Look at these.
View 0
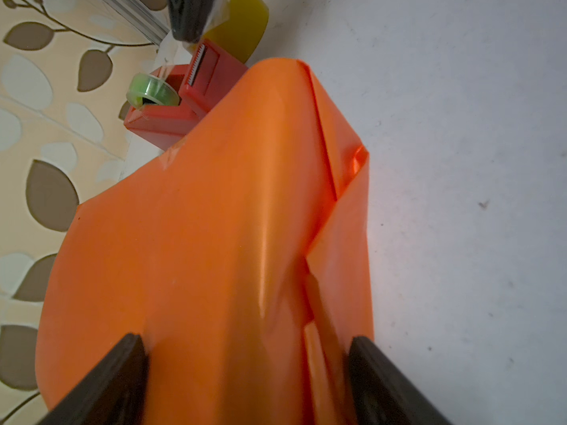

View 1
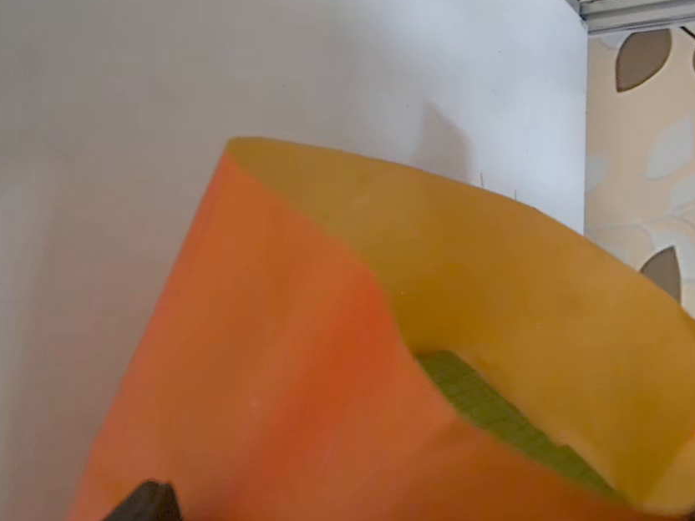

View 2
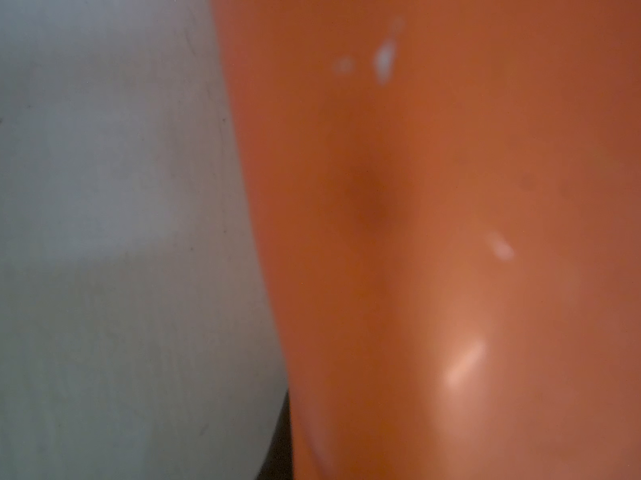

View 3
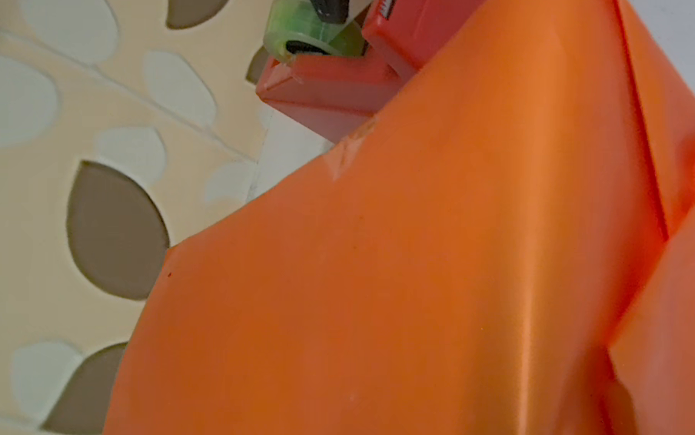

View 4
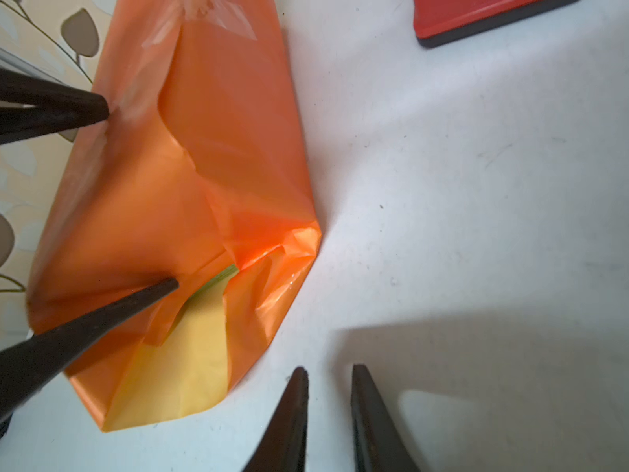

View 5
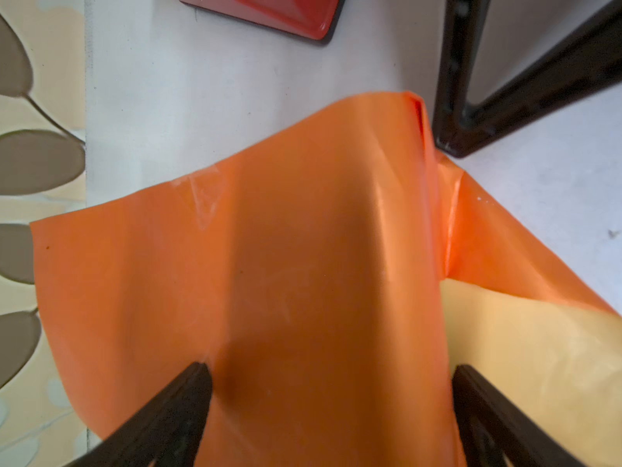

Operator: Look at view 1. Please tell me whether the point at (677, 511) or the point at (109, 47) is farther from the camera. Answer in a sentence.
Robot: I'd go with the point at (109, 47).
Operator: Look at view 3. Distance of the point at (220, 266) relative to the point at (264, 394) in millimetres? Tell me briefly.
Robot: 77 millimetres or so.
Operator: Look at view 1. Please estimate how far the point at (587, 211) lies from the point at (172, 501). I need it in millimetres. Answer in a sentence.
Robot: That's roughly 701 millimetres.
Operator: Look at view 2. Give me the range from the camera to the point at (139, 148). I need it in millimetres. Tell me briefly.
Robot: About 83 millimetres from the camera.
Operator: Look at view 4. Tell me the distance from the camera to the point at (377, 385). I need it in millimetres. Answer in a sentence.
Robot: The depth is 93 millimetres.
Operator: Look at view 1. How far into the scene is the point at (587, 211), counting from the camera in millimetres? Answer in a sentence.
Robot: The depth is 701 millimetres.
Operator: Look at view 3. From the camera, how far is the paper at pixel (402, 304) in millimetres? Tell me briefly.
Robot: 95 millimetres from the camera.
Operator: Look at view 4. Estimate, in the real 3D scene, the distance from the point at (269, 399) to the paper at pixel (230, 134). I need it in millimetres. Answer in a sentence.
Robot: The distance is about 107 millimetres.
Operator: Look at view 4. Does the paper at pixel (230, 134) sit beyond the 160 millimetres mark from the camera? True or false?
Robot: false
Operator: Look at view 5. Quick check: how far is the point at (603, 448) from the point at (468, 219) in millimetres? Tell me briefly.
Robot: 97 millimetres
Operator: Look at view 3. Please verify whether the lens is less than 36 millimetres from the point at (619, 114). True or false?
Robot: false
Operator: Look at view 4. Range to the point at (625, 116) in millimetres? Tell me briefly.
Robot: About 68 millimetres from the camera.
